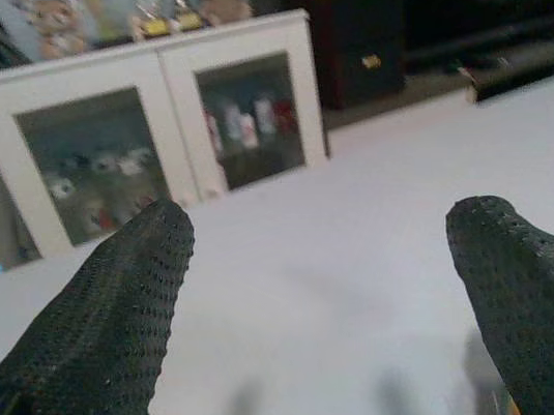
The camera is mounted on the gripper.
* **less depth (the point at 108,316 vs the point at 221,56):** the point at 108,316
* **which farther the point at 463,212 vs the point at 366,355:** the point at 366,355
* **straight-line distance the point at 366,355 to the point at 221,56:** 76.6 centimetres
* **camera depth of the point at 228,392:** 24.5 centimetres
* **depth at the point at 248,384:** 24.7 centimetres
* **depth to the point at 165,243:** 8.7 centimetres
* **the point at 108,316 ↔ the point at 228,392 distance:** 20.1 centimetres
